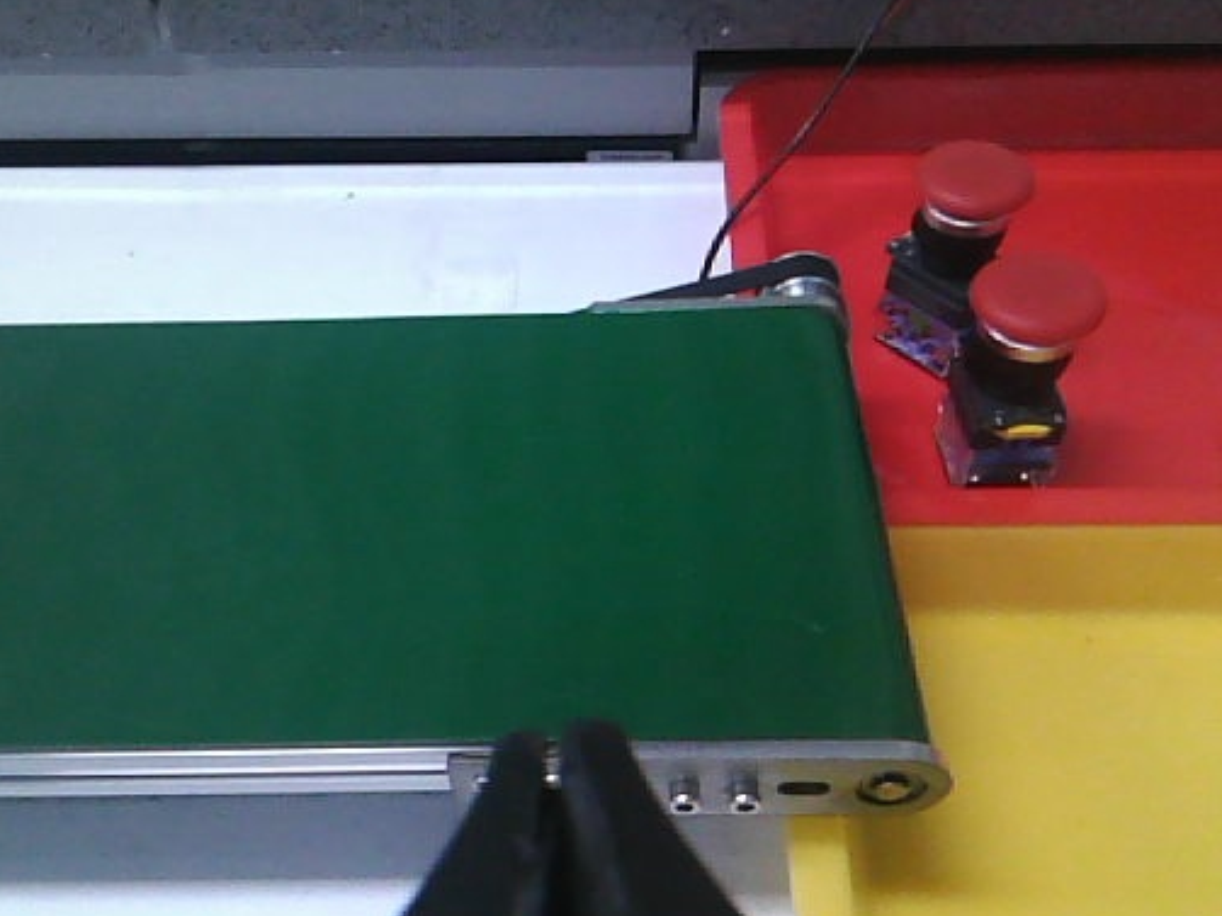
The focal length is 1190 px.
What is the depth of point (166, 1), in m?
0.487
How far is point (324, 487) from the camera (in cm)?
32.9
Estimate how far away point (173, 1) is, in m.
0.486
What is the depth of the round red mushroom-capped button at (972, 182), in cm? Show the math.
Real size ≈ 3.5 cm
Opposite edges: (921, 182), (1033, 182)
Size in pixels = 1033 - 921 = 112 px
Distance from the camera = focal length × real size / size in pixels = 1190 × 3.5 / 112 = 37.2 cm
